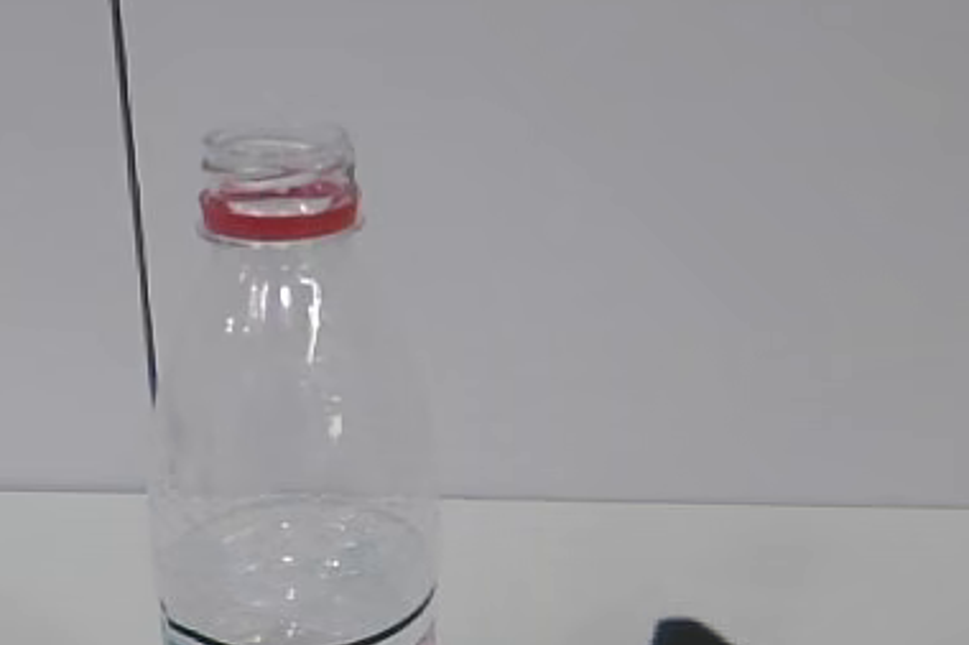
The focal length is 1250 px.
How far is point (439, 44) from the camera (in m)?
0.463
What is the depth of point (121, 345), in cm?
53.2
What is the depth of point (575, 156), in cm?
47.7
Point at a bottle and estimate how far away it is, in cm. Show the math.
Pixel: (291, 493)
Edge pixels: (160, 604), (435, 584)
Span in the image = sqrt((435 - 160)^2 + (604 - 584)^2) = 276 px
Real span: about 5.8 cm
Depth = focal length * real span / span in the image = 1250 * 5.8 / 276 = 26.3 cm
